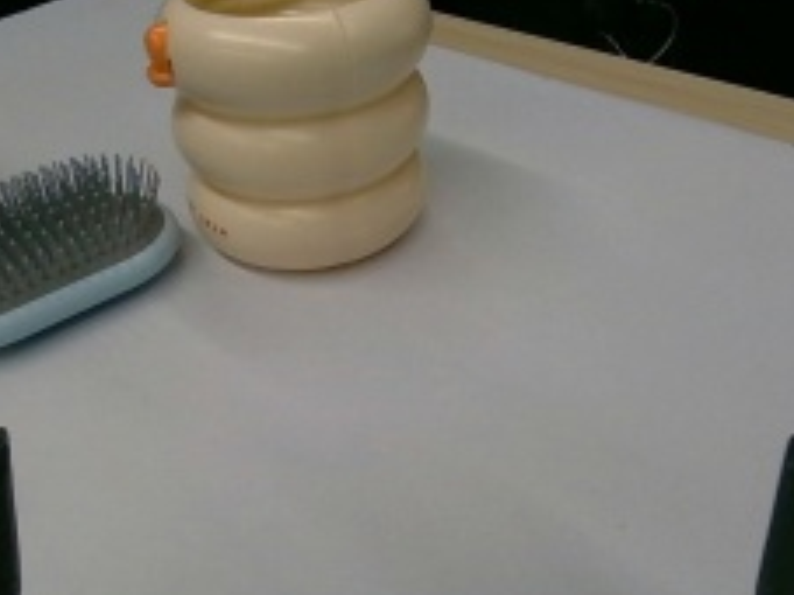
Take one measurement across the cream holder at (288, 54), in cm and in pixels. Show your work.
Actual size ≈ 9.5 cm
Opposite edges: (173, 122), (424, 122)
Size in the image = 424 − 173 = 251 px
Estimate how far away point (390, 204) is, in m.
0.30
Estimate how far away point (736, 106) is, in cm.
40.7
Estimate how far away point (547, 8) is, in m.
1.01
